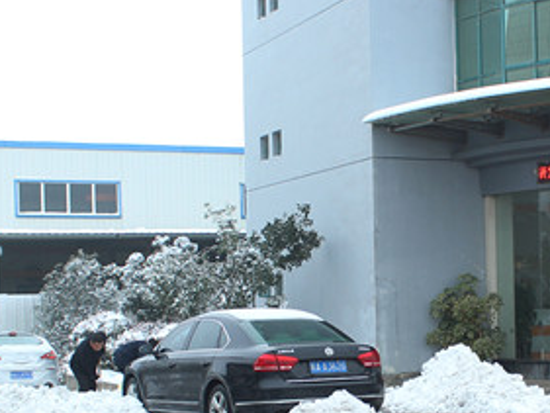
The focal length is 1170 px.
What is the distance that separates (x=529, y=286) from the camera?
23.0 metres

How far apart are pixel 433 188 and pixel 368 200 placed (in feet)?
4.71

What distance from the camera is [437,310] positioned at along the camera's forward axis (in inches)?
912

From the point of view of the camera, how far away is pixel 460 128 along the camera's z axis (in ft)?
75.5

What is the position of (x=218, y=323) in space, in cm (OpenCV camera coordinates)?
(-69, 144, 1435)

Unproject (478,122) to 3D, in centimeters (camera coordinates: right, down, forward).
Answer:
(391, -162, 2234)

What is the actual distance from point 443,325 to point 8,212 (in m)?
23.9

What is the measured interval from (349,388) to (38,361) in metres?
11.6

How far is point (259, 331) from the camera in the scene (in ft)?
44.9

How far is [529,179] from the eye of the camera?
22775 mm

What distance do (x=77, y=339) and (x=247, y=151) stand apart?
626 cm

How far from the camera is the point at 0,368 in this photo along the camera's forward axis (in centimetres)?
2348

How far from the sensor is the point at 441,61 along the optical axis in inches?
938

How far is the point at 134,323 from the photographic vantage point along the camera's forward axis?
92.3ft

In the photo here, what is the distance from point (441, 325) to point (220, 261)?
592 centimetres

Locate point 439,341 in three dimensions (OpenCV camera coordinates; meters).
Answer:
(3.28, 2.69, 23.01)

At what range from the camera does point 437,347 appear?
2327 centimetres
